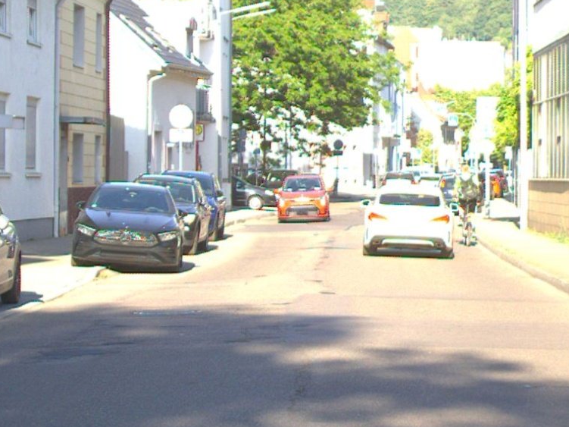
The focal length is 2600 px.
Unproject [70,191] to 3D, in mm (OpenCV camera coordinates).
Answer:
(-4650, -475, 56395)

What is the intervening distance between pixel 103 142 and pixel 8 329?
34894mm

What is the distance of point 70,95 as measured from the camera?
185ft

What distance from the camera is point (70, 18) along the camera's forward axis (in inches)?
2216

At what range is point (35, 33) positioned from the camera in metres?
51.9

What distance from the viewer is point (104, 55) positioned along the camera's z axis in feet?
204

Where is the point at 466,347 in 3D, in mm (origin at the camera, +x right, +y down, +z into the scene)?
(1669, 1220, 23785)

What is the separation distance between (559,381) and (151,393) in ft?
11.1

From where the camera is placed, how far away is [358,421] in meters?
16.2

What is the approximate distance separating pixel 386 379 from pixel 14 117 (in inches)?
1140

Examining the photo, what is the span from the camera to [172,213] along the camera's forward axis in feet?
141

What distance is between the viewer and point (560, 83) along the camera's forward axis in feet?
217

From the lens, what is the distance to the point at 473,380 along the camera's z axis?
779 inches

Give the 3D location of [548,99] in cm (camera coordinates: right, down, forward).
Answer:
(683, -292, 6698)

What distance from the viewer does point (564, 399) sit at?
18348 mm
